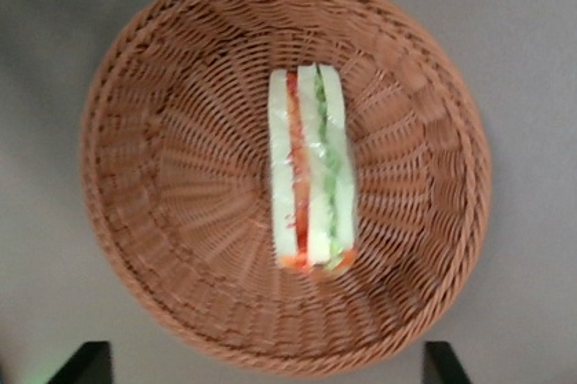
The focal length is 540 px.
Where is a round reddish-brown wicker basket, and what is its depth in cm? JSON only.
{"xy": [174, 147], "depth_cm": 41.8}
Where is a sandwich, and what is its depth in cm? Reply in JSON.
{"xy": [311, 164], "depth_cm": 32.1}
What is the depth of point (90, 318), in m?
0.50
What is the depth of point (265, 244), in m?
0.42
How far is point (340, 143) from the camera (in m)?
0.33
